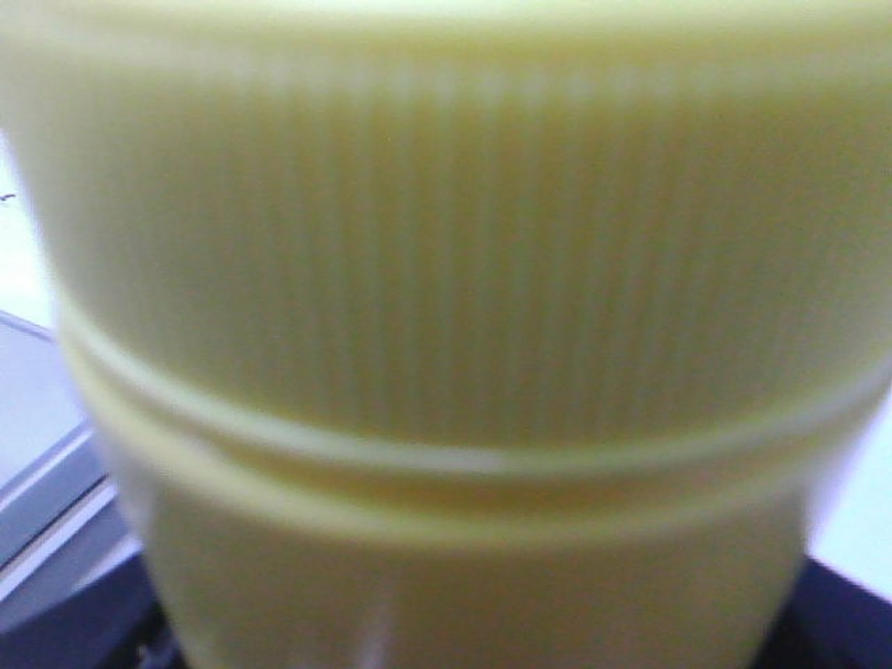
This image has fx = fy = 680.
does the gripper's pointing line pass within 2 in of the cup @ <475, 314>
Yep
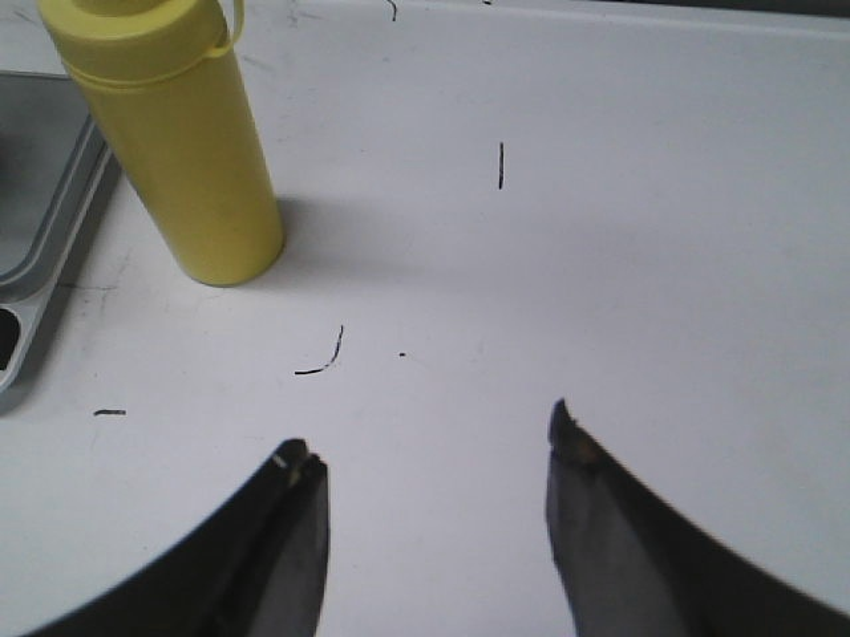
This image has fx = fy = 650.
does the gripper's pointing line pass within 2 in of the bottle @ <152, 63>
Nope
